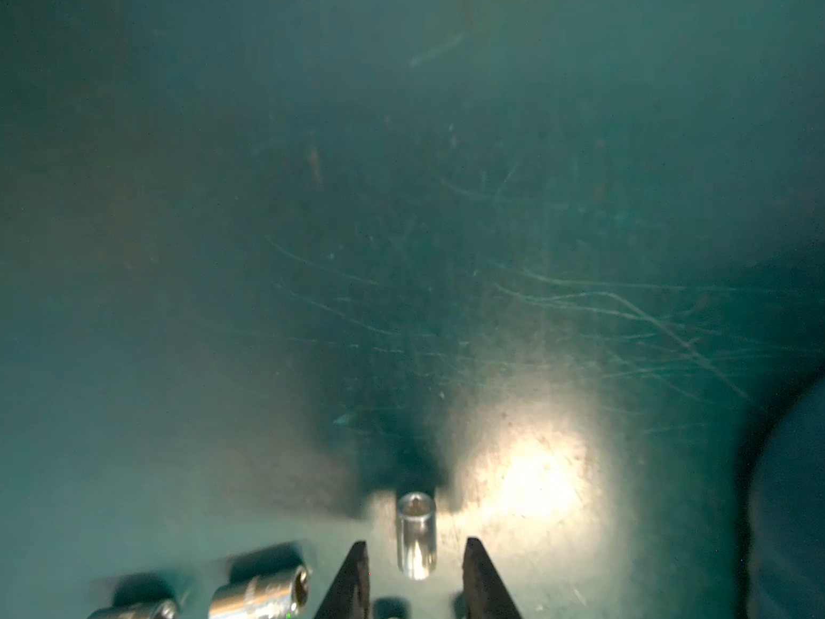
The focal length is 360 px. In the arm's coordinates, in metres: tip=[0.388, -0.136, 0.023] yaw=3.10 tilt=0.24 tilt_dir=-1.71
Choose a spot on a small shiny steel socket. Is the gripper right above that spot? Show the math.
Small shiny steel socket: pixel (416, 536)
Where the gripper would land: (418, 518)
Error right in the image: about -0.001 m
Error up in the image: about -0.005 m
Image right, in the arm's axes = (cos(yaw), sin(yaw)) = (cos(3.10), sin(3.10)) = (-0.999, 0.042)
Image up, in the arm's axes = (-sin(yaw), cos(yaw)) = (-0.042, -0.999)
Move = error right * image right + error up * image up = -0.001 * (-0.999, 0.042) + (-0.005) * (-0.042, -0.999) = (0.001, 0.005) m
New position = tip + move = (0.388, -0.136) + (0.001, 0.005) = (0.389, -0.131) m
Length of the move = sqrt(0.001^2 + 0.005^2) = 0.005 m
Lined up (within 0.02 m)? 0.005 < 0.02, so yes
